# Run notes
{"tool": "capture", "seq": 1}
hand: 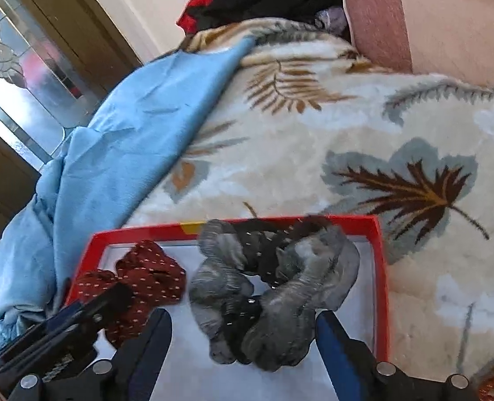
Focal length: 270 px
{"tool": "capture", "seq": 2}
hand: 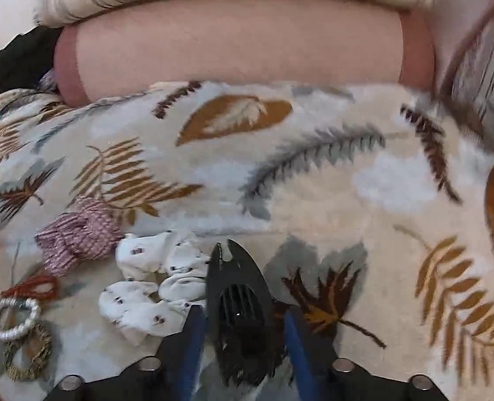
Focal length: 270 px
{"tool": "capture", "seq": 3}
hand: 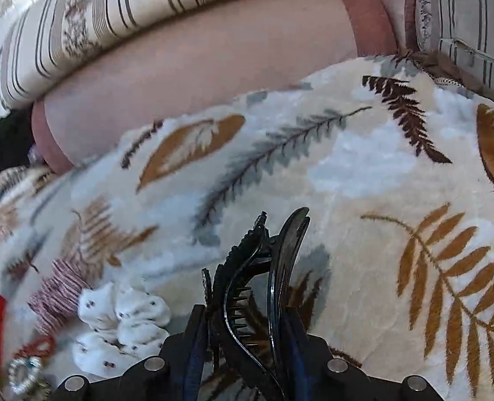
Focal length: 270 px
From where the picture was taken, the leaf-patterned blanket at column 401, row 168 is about 219mm away.
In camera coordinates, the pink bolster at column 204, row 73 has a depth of 433mm.
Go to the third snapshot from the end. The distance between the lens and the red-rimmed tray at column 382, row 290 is 135mm.
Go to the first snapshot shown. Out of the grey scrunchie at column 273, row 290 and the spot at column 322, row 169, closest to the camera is the grey scrunchie at column 273, row 290.
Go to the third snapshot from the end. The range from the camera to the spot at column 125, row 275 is 183mm.
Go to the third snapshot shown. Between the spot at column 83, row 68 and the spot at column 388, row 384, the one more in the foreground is the spot at column 388, row 384.
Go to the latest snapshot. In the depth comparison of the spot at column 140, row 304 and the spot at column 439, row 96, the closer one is the spot at column 140, row 304.
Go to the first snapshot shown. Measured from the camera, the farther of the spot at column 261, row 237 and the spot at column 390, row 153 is the spot at column 390, row 153.
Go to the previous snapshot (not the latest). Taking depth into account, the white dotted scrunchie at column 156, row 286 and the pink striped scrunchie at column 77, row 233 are 85mm apart.
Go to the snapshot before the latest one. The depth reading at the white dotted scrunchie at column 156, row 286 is 185mm.
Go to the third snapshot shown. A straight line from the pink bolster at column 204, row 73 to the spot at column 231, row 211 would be 306mm long.
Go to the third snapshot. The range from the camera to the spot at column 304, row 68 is 428mm.
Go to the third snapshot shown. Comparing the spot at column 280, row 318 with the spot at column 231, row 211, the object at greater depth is the spot at column 231, row 211.
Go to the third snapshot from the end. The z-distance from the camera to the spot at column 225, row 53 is 431mm.
